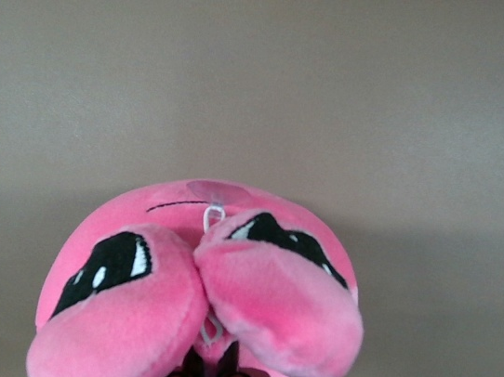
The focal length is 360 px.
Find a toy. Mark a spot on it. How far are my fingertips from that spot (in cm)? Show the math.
Where the fingertips would meet: at (217, 355), depth ~ 16.4 cm
Toy: at (142, 288), depth ~ 10.8 cm
Ahead = object depth - fingertip depth = 10.8 - 16.4 = -5.6 cm
Right of the fingertips ~ -1.9 cm
Down from the fingertips ~ -4.0 cm
Distance = sqrt(ahead**2 + right**2 + down**2) = sqrt((-5.6)**2 + (-1.9)**2 + (-4.0)**2) = 7.1 cm
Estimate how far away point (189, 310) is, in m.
0.108
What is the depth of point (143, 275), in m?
0.111
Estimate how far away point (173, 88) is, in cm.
26.1
